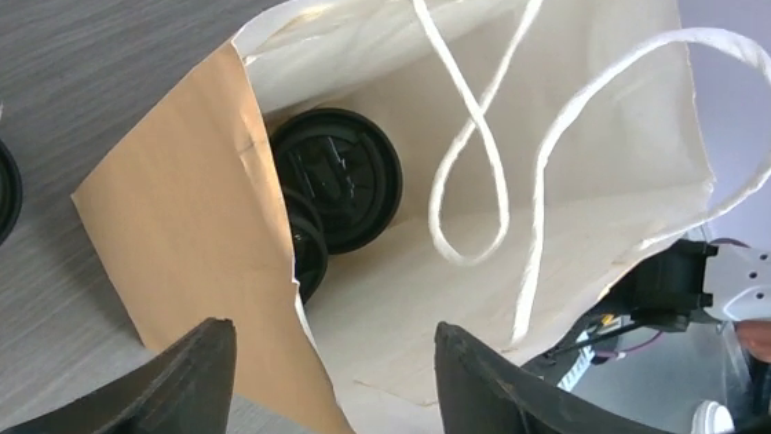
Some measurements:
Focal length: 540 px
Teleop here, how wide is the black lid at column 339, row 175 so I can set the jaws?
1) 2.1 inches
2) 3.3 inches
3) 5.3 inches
2
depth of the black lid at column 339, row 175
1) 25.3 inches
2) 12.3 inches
2
